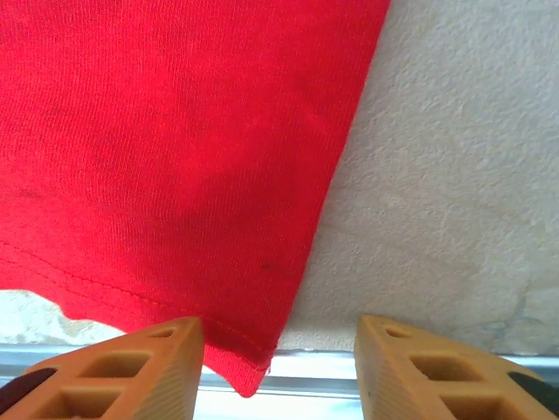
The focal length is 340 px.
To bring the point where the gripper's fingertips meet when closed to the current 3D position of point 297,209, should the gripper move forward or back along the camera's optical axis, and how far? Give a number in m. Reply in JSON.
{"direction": "back", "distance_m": 0.017}

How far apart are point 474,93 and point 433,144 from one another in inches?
0.42

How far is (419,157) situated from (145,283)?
77 mm

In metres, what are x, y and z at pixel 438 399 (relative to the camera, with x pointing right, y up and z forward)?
(0.027, -0.032, 0.056)

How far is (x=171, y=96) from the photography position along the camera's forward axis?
0.070m

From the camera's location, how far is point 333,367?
100 millimetres

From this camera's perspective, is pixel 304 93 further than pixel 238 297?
No

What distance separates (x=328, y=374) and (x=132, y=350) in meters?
0.058

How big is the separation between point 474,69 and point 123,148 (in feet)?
0.235

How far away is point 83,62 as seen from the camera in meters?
0.070

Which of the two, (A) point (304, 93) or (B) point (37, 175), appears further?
(B) point (37, 175)

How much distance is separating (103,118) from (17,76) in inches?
0.81

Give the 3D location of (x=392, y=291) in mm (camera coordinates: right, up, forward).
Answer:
(28, -20, 83)

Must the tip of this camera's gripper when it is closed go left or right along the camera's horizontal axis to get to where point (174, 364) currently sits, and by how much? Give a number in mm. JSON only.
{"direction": "left", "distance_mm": 22}

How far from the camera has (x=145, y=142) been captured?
0.076 m

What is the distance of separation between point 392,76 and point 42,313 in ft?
0.417

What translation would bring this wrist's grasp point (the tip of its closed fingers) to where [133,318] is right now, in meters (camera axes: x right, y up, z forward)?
(-0.044, 0.000, 0.010)

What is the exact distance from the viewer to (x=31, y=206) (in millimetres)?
91

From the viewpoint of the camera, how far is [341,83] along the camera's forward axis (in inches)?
2.45

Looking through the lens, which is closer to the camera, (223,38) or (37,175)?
(223,38)

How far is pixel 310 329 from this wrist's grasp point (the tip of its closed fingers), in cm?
0.8

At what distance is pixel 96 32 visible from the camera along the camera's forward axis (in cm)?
6.6

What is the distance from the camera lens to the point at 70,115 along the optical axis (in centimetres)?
7.6

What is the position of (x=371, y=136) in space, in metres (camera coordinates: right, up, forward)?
(0.018, 0.014, 0.066)

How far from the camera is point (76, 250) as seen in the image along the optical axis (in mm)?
96
